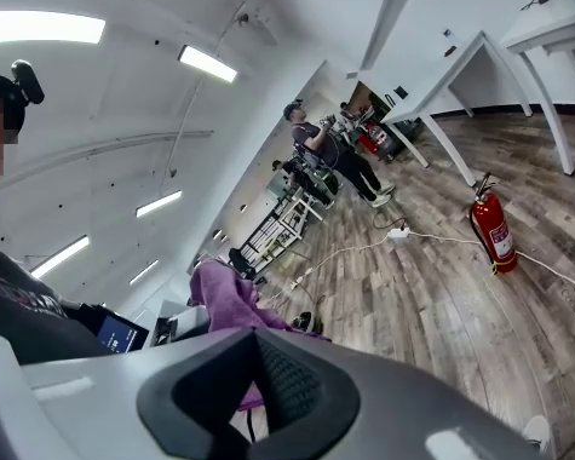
the cloth @ column 224, row 298 distance from lens: 0.14 m.
the spot at column 387, row 92 depth estimate: 2.78 m.
distance the cloth @ column 224, row 298 to the spot at column 363, row 144: 4.90 m.
